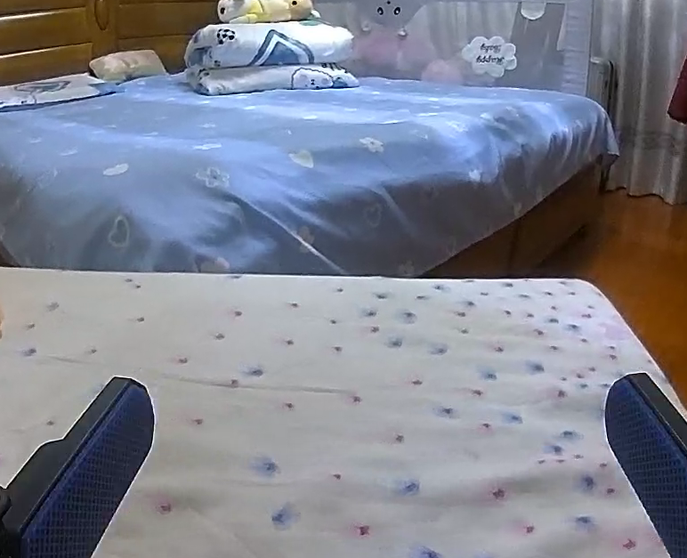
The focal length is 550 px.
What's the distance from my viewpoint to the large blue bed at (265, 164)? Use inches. About 32.6 inches from the camera.
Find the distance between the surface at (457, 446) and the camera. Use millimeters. I'd estimate 345 millimeters.
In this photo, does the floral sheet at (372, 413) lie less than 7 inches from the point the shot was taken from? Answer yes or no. No.
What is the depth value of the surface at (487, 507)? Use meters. 0.297 meters, roughly.
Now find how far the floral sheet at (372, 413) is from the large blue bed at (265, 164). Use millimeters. Straight line: 533 millimeters.
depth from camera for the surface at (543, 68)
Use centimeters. Close to 190.6 centimeters.
